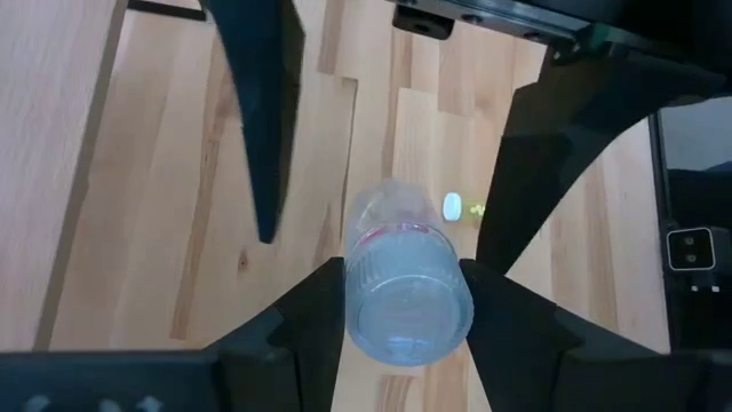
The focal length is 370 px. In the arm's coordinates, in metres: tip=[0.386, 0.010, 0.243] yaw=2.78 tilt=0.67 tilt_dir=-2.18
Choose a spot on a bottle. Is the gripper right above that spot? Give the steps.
Bottle: pixel (403, 285)
Where the gripper would land: (403, 274)
Offset right in the picture ≈ -0.005 m
Offset up in the picture ≈ -0.005 m
Picture right, in the arm's axes = (cos(yaw), sin(yaw)) = (cos(2.78), sin(2.78)) = (-0.935, 0.354)
Picture up, in the arm's axes = (-sin(yaw), cos(yaw)) = (-0.354, -0.935)
Move = offset right × picture right + offset up × picture up = -0.005 × (-0.935, 0.354) + (-0.005) × (-0.354, -0.935) = (0.006, 0.003) m
Target = tip + move = (0.386, 0.010) + (0.006, 0.003) = (0.392, 0.013) m
Length of the move = √(0.006² + 0.003²) = 0.007 m
Lined up (within 0.02 m)? 0.007 < 0.02, so yes
